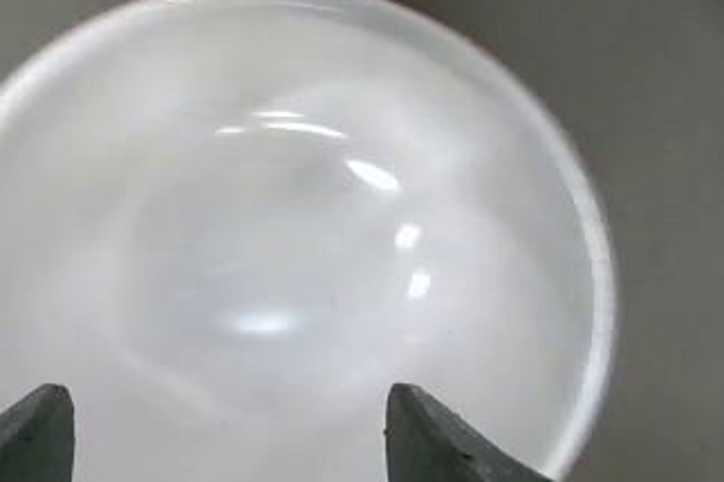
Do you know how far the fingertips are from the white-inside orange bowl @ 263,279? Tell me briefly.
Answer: roughly 5.6 cm
